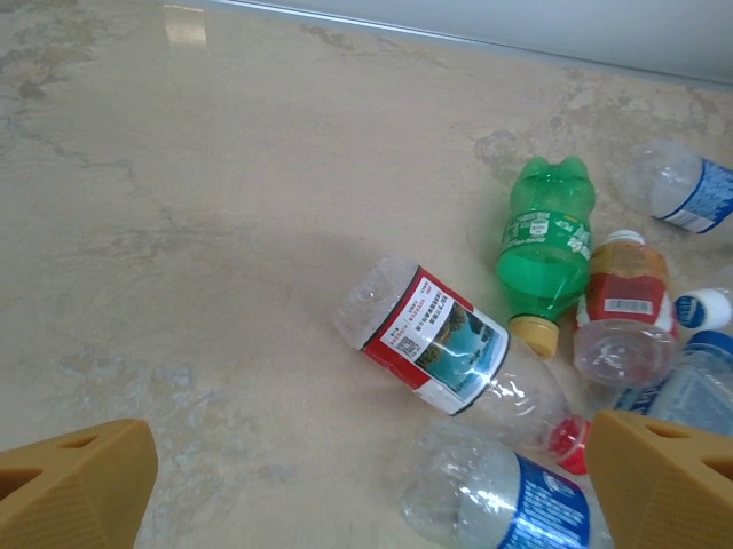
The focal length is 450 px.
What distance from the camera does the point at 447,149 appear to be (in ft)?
1.301

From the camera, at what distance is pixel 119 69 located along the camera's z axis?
14.08 inches

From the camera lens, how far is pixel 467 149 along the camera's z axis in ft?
1.321

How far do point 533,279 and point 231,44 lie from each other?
0.330 metres

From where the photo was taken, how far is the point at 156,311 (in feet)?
0.900

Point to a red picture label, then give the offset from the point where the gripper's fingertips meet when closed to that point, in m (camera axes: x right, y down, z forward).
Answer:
(441,343), offset (0.041, 0.004, 0.143)

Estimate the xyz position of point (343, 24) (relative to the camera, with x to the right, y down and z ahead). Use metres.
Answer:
(-0.019, -0.250, 0.448)

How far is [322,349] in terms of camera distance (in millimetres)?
286

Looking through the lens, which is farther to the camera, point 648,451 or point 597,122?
point 597,122

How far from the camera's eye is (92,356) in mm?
255

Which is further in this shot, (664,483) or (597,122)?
(597,122)

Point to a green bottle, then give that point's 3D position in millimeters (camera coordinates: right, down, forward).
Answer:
(544,246), at (121, -17, 294)

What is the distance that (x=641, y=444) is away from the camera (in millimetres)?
75

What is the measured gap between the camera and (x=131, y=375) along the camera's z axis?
0.254m

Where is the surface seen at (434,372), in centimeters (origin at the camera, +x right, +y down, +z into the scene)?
(3.9, 5.4, 23.9)

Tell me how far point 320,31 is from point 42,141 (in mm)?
264

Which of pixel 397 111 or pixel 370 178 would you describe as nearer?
pixel 370 178

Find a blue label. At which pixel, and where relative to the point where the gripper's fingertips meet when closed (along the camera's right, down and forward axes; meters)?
(550, 509), offset (0.091, 0.081, 0.121)

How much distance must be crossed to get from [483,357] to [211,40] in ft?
1.178

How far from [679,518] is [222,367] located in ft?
0.791
